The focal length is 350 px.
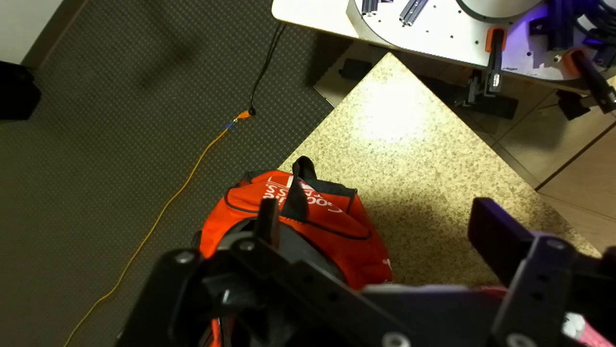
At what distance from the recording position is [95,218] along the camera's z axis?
185.7 centimetres

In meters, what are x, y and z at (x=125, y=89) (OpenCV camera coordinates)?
(-0.915, -0.420, 1.751)

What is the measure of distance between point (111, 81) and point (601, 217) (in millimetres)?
2023

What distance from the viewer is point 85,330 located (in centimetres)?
195.0

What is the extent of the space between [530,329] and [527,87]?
1.552 m

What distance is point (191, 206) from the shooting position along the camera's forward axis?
1.751 meters

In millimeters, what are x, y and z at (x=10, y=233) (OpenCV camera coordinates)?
(-1670, 328, 1969)

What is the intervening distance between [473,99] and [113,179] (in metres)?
1.764

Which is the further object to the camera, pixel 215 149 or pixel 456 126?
pixel 215 149

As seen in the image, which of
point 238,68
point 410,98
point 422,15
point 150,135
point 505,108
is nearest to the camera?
point 422,15

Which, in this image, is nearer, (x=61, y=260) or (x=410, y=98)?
(x=410, y=98)

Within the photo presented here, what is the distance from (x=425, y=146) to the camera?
63.8 cm

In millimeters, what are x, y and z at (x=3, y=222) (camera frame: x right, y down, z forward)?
(-1715, 267, 1972)

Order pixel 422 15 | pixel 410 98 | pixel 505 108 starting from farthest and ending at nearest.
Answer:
pixel 505 108
pixel 410 98
pixel 422 15

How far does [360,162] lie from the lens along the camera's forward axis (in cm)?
66.4

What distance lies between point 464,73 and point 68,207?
6.662 ft

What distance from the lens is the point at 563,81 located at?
21.74 inches

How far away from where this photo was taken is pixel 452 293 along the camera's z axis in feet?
0.318

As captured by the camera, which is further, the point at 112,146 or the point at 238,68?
the point at 112,146

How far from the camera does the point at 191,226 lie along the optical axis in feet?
5.780

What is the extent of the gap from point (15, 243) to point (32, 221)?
181 millimetres

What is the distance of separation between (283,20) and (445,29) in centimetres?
29.1

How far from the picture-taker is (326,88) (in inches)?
61.89
